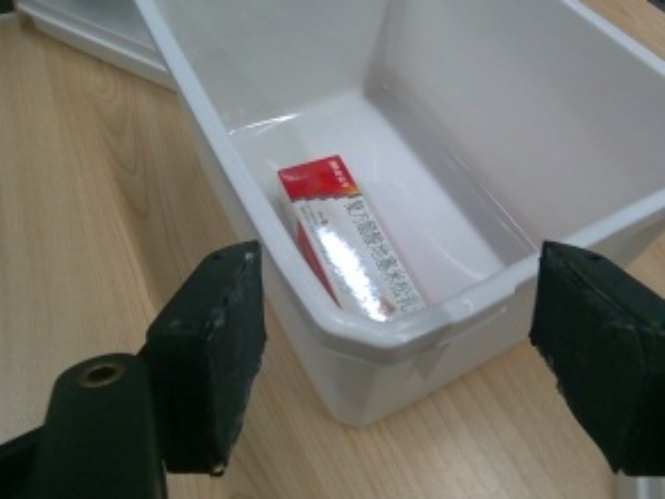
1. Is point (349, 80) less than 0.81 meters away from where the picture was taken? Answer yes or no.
Yes.
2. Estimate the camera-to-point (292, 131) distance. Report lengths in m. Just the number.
0.353
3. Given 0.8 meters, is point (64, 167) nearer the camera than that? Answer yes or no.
Yes.
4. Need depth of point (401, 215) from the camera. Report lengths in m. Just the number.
0.312
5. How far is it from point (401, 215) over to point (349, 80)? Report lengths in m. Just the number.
0.118
